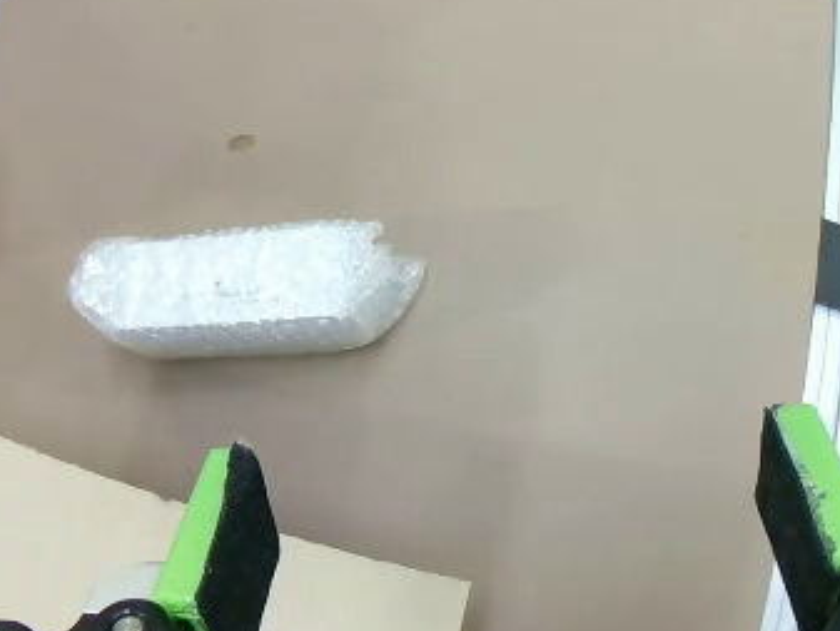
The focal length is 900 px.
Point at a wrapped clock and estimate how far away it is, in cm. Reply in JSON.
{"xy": [248, 293], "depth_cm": 44.2}
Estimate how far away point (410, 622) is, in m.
0.348
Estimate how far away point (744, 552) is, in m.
0.445
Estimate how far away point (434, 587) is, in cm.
35.1
